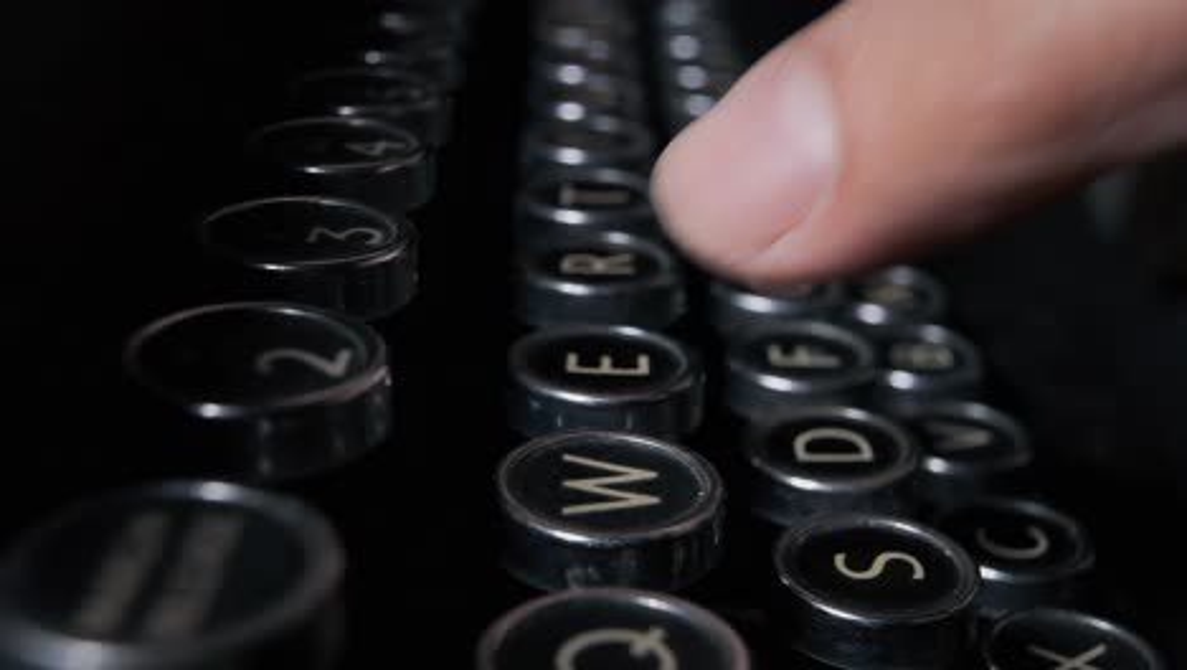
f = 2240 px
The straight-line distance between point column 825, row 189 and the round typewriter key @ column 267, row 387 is 4cm.
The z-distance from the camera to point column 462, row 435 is 15cm.
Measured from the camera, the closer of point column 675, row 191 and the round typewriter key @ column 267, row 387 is the round typewriter key @ column 267, row 387.
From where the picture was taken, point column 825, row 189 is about 14cm away.
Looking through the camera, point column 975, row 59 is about 13cm away.
